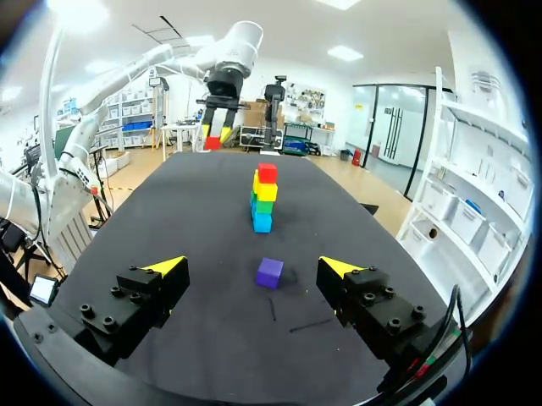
Prompt: Estimate, in the real 3D scene, the distance from the purple cube at pixel (269,270) to the gripped blue cube at pixel (262,222).
Response: Measured in 3D, the distance from the purple cube at pixel (269,270) to the gripped blue cube at pixel (262,222) is 124 mm.

Prompt: Would you mind estimating how wide the purple cube at pixel (269,270) is?
Response: The purple cube at pixel (269,270) measures 30 mm across.

Prompt: The purple cube at pixel (269,270) and the gripped blue cube at pixel (262,222): which one is nearer to the camera?
Response: Out of the purple cube at pixel (269,270) and the gripped blue cube at pixel (262,222), closest to the camera is the purple cube.

Prompt: The red cube at pixel (268,173) and the yellow cube at pixel (268,190): distance?
Response: Taking depth into account, the red cube at pixel (268,173) and the yellow cube at pixel (268,190) are 30 mm apart.

